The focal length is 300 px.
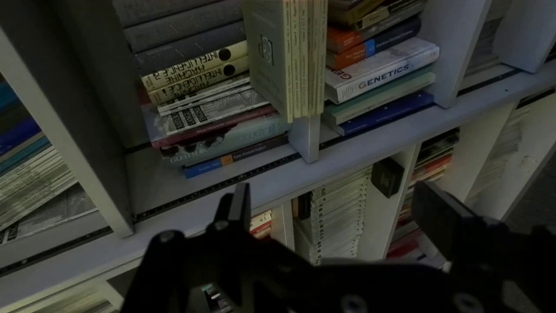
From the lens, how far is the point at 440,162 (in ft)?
3.748

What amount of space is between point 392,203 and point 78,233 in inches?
32.93

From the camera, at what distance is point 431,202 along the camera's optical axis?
0.466ft

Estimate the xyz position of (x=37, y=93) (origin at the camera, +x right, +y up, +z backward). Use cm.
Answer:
(-26.6, 7.1, -33.6)

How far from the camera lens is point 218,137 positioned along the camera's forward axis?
1.861 ft

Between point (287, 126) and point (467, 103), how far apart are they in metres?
0.489

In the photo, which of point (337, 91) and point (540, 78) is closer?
point (337, 91)

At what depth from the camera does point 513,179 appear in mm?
1376

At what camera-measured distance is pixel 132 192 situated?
1.979 ft

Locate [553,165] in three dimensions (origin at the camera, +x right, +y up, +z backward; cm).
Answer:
(120.1, -4.3, -127.9)

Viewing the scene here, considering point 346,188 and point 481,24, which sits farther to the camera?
point 346,188

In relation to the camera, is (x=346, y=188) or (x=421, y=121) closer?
(x=421, y=121)

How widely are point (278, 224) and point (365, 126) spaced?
0.326 meters

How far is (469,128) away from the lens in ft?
3.451

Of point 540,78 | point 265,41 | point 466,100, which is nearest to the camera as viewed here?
point 265,41

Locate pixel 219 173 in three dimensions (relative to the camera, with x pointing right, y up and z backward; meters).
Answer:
(-0.114, -0.036, -0.625)

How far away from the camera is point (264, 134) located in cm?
61.2

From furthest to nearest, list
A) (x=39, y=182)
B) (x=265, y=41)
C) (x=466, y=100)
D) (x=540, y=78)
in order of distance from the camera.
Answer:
(x=540, y=78)
(x=466, y=100)
(x=39, y=182)
(x=265, y=41)

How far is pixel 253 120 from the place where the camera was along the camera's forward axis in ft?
1.938

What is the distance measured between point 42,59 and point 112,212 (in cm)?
23.6

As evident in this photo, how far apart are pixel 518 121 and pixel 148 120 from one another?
1.429 metres

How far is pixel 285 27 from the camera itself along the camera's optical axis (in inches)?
15.19

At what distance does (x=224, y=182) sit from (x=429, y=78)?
0.547m
